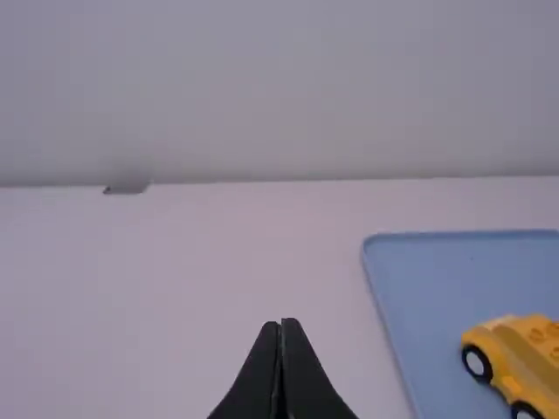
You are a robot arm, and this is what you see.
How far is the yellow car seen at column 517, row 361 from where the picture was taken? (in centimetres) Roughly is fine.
25 cm.
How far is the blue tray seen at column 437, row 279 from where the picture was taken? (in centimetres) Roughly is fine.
37 cm.
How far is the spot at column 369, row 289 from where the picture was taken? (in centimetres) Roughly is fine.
36 cm.
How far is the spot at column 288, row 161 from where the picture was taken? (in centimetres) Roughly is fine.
59 cm.
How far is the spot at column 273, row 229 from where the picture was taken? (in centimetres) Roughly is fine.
46 cm.
